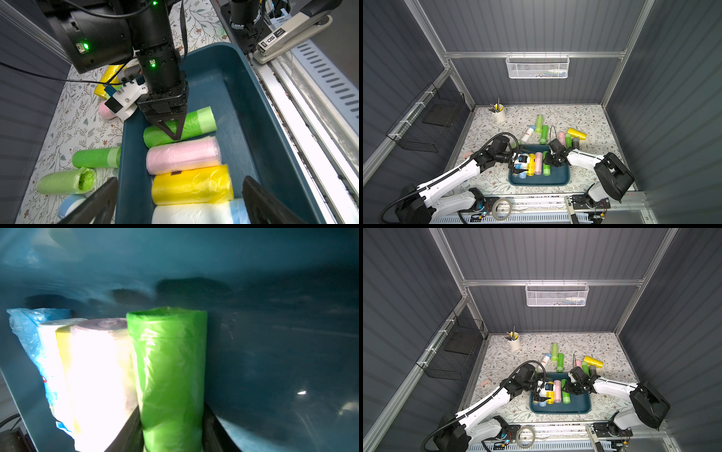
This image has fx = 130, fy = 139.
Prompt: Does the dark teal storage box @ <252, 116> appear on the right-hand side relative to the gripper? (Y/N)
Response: Y

